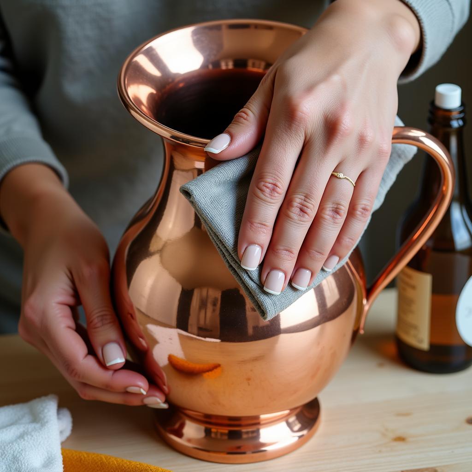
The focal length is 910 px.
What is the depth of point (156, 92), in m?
0.51
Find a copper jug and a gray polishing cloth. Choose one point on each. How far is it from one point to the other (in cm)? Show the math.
Copper jug: pixel (195, 283), depth ≈ 46.6 cm
Gray polishing cloth: pixel (229, 211), depth ≈ 44.2 cm
Difference in the image plane ≈ 4.0 cm
Depth difference = 46.6 - 44.2 = 2.4 cm
Distance = √(difference in the image plane² + depth difference²) = √(4.0² + 2.4²) = 4.7 cm
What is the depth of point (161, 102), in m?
0.52
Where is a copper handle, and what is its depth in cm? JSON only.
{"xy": [426, 221], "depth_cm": 51.1}
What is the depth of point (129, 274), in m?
0.50
